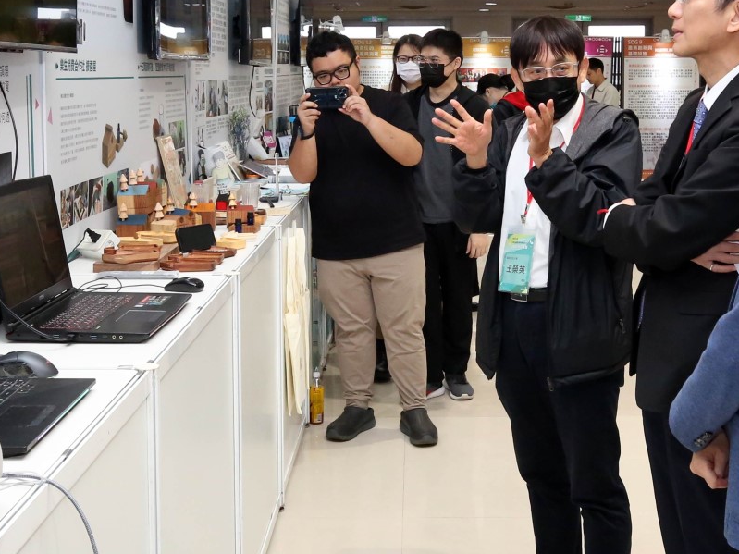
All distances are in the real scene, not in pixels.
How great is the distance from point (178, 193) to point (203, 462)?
1.65 metres

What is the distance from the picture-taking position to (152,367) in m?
1.71

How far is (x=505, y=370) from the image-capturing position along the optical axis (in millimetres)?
2557

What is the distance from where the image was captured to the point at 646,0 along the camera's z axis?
11.6m

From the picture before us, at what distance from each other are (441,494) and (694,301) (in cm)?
199

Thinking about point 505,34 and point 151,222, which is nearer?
point 151,222

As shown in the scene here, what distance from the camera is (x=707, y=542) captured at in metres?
1.96

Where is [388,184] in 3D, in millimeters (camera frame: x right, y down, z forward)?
(81, -375, 3973)

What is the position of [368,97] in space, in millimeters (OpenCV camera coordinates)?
(-1, -731, 3997)

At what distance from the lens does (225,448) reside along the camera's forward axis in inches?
97.3

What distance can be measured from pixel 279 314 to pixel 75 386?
195 cm

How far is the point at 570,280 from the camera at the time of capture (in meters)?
2.27

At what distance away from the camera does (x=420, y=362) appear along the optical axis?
4.27m

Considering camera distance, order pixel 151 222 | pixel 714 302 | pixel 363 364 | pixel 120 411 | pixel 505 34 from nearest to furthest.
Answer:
pixel 120 411
pixel 714 302
pixel 151 222
pixel 363 364
pixel 505 34

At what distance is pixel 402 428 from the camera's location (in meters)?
4.35

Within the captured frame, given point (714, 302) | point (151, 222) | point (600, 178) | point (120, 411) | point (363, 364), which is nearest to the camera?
point (120, 411)

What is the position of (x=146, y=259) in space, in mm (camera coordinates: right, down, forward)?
(-569, -51, 2605)

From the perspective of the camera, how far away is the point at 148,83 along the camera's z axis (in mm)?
3518

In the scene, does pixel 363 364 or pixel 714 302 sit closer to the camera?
pixel 714 302

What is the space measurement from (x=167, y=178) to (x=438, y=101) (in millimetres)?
1600

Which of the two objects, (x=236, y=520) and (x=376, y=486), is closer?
(x=236, y=520)

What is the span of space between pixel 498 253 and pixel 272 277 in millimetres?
1051

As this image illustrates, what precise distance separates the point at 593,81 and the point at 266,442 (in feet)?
14.2
